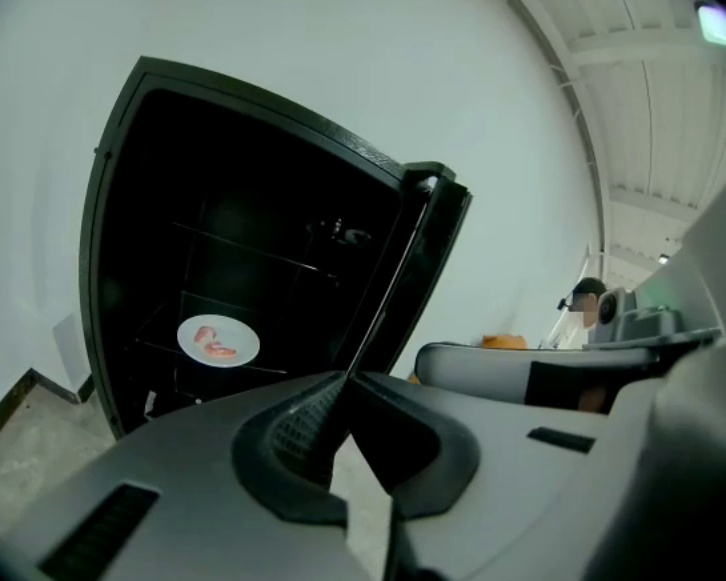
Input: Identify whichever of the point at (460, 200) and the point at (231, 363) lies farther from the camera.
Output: Probably the point at (231, 363).
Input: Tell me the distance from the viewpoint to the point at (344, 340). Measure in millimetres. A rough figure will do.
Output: The point at (344, 340) sits about 291 millimetres away.
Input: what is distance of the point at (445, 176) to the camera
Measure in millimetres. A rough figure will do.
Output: About 205 millimetres from the camera.
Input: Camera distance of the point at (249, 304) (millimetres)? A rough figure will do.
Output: Looks like 513 millimetres.
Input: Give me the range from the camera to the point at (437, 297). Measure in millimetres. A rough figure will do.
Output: Close to 841 millimetres.
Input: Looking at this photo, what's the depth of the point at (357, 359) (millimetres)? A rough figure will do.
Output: Looks like 265 millimetres.
